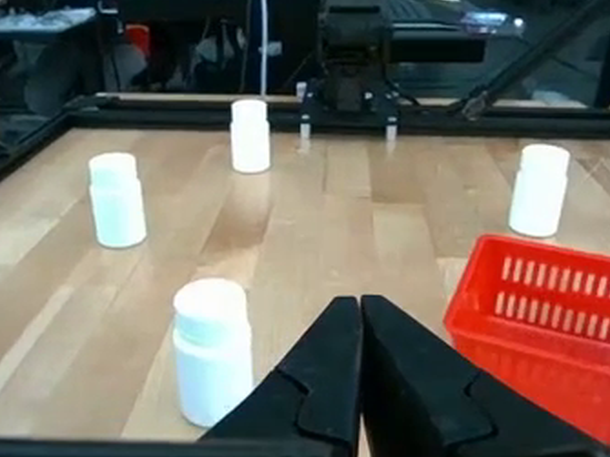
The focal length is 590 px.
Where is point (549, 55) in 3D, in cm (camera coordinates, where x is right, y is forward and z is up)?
(30.4, 73.7, 21.6)

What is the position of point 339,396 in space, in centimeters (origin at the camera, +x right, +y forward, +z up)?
(0.4, 6.8, -1.9)

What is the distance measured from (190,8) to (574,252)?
918mm

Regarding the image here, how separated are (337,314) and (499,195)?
530mm

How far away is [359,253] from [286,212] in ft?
0.32

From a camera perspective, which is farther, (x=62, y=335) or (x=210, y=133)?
(x=210, y=133)

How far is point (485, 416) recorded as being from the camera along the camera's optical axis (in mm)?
63

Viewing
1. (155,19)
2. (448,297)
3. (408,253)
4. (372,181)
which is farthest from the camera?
(155,19)

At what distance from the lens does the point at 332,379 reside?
2.83 inches

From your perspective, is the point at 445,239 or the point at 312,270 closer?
the point at 312,270

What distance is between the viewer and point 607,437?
289 millimetres

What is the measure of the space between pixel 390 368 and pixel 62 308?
0.37 metres

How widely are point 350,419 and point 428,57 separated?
3.648 ft

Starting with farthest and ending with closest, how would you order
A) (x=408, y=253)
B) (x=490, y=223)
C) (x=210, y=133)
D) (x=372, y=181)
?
(x=210, y=133)
(x=372, y=181)
(x=490, y=223)
(x=408, y=253)

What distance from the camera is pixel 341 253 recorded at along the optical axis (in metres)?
0.48

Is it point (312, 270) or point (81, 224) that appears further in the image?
point (81, 224)

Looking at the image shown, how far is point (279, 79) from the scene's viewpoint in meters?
1.06

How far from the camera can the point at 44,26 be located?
1.94 metres

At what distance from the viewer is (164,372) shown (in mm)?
345

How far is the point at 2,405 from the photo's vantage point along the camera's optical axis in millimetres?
317

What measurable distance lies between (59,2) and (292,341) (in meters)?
2.27

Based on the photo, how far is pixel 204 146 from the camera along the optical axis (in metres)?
0.71

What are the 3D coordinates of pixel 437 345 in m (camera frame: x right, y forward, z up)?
(0.019, 0.083, -0.016)
